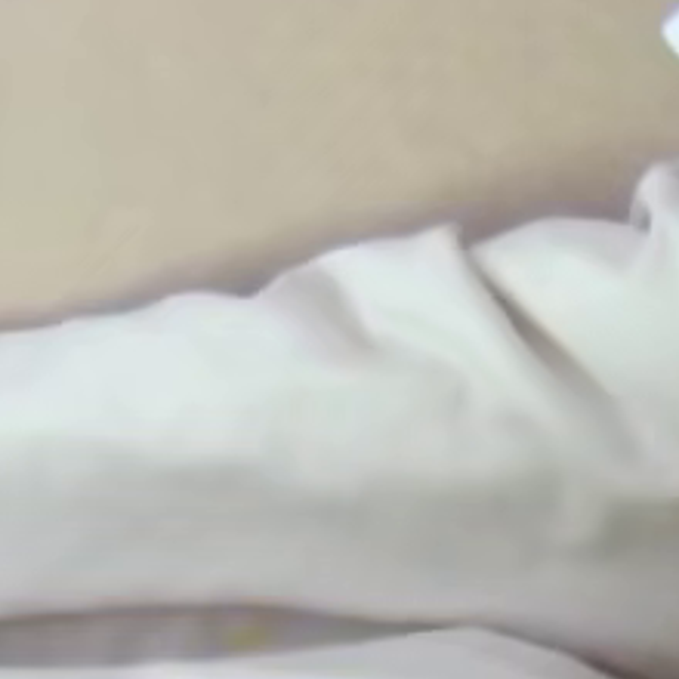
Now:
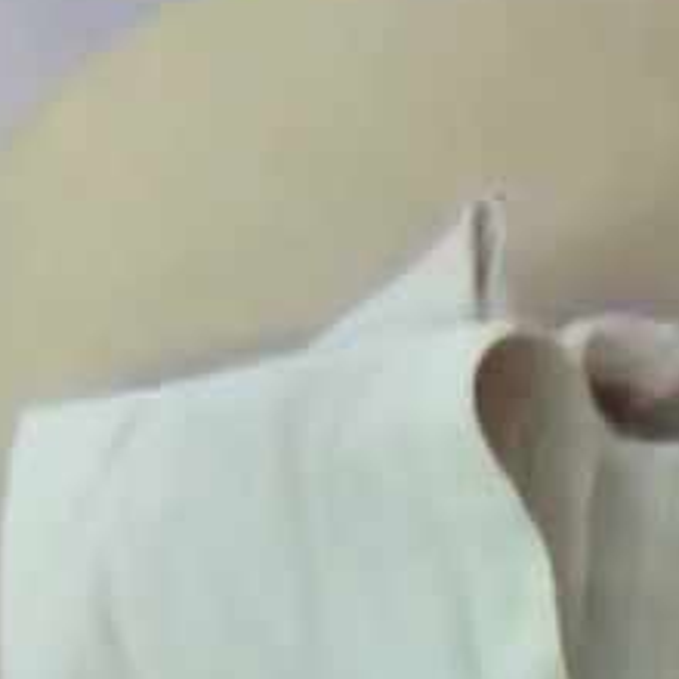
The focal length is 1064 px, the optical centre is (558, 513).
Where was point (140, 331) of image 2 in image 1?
out of view
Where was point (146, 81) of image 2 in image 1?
out of view
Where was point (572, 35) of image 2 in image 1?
out of view
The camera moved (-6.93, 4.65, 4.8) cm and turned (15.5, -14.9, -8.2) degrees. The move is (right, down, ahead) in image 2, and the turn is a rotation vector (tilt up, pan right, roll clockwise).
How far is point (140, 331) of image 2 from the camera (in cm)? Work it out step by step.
Match in image 1: out of view, so can't triangulate
Depth by eye ≈ 41.8 cm
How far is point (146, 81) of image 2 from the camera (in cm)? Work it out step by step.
Match in image 1: out of view, so can't triangulate
Depth by eye ≈ 45.0 cm
